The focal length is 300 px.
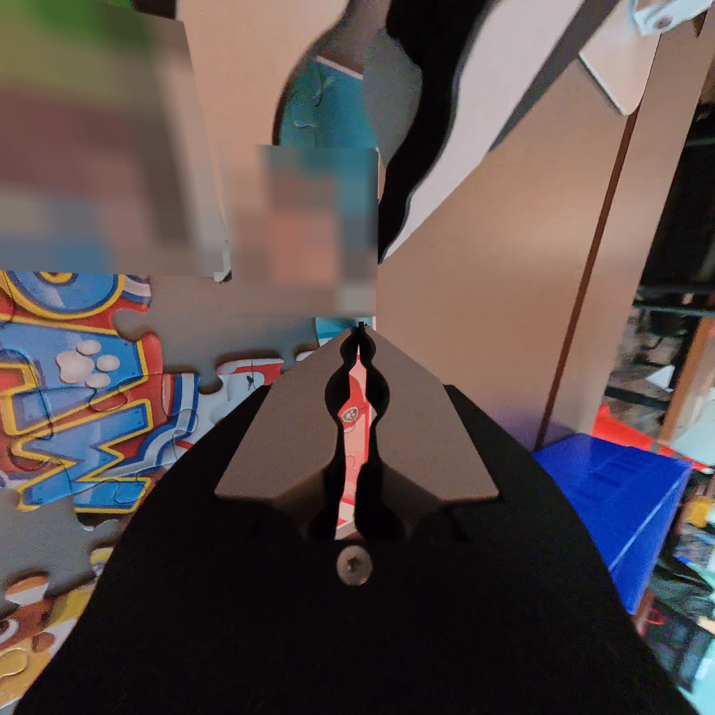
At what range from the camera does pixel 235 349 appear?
127 mm

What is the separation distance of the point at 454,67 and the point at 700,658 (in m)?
3.31

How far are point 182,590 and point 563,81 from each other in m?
0.32

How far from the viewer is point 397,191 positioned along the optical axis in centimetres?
10.2

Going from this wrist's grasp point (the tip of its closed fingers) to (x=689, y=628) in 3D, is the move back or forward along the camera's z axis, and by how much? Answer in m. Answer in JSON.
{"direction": "forward", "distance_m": 1.695}

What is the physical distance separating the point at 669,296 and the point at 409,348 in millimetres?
1454

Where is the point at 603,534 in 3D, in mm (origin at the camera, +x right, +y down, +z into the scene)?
(166, 119, 202)

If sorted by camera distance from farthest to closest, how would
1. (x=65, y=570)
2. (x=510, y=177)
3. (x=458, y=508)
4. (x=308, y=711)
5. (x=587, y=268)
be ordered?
(x=587, y=268) > (x=510, y=177) > (x=65, y=570) > (x=458, y=508) > (x=308, y=711)

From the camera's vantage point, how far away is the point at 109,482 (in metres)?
0.11

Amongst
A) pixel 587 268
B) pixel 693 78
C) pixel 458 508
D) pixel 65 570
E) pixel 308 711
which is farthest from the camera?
pixel 693 78

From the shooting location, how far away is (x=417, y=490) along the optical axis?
66 millimetres

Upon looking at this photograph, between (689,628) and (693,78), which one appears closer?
(693,78)

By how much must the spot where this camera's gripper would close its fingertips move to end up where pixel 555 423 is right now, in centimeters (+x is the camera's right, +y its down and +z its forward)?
(23.1, 9.2, 19.7)

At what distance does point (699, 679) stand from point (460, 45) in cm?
340.2

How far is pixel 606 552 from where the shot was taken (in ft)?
0.61

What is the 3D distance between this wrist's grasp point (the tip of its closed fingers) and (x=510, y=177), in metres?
0.15

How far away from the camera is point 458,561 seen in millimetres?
50

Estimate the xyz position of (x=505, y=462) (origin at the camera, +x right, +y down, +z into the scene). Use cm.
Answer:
(3.5, 2.5, 7.1)

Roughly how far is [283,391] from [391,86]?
108 mm

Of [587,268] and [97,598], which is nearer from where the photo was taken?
[97,598]

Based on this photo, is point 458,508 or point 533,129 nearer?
point 458,508

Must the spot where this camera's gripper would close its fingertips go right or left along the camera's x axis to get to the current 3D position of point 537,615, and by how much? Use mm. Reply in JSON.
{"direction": "right", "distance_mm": 26}

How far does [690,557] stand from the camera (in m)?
3.00

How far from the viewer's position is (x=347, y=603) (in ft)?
0.15

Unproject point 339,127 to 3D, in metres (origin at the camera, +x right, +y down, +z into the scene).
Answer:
(-0.008, -0.098, 0.128)

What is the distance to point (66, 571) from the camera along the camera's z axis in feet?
0.36

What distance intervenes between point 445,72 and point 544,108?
0.622 feet
